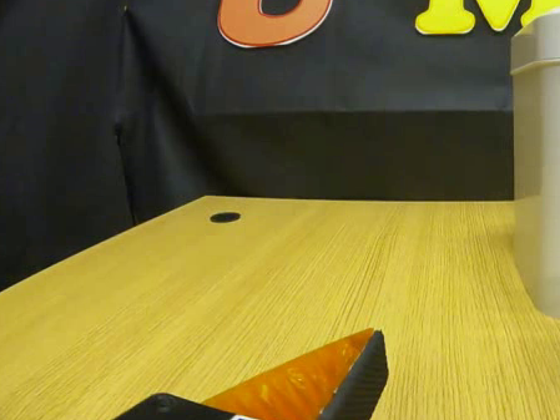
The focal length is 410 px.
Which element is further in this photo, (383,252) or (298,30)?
(298,30)

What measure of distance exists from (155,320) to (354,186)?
0.465 metres

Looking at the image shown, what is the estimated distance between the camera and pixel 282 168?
745 millimetres

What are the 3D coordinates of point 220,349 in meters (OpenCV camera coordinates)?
(-0.058, 0.120, 0.299)

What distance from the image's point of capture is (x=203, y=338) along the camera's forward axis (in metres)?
0.317

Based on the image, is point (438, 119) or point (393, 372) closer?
point (393, 372)

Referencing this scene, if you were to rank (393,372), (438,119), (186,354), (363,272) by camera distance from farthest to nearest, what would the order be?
1. (438,119)
2. (363,272)
3. (186,354)
4. (393,372)

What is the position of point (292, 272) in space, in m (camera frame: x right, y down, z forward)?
(0.011, 0.074, 0.427)

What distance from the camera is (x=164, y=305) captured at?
1.232 ft

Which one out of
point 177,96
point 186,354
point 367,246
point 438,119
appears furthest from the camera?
point 177,96

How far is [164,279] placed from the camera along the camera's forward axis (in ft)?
1.428

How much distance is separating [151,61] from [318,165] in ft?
1.495

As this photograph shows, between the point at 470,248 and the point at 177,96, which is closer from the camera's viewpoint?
the point at 470,248

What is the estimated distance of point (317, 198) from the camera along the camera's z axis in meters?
0.739

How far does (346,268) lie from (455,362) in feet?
0.642

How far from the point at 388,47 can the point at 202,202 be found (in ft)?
1.540

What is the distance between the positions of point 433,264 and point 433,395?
0.216 m

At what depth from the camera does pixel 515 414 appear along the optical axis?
17.4 centimetres

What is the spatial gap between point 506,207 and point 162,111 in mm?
713

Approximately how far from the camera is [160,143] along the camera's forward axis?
2.744ft

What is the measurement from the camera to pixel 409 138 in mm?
629

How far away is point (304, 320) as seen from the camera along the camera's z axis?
1.075ft

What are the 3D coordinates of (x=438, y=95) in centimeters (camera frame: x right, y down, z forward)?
(25.2, -21.7, 59.5)
